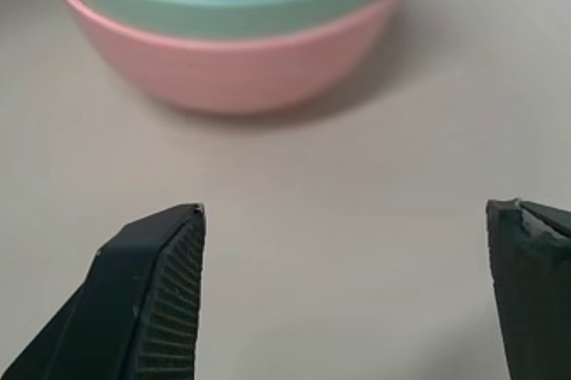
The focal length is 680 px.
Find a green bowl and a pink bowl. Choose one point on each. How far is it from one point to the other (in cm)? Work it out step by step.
Green bowl: pixel (292, 11), depth ≈ 19.3 cm
Pink bowl: pixel (254, 75), depth ≈ 20.9 cm
Offset in the image plane ≈ 2.0 cm
Depth offset = 20.9 - 19.3 = 1.6 cm
Total distance = √(offset in the image plane² + depth offset²) = √(2.0² + 1.6²) = 2.6 cm
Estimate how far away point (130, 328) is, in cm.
6.5
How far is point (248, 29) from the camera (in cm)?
19.5
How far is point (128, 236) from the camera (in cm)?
8.2
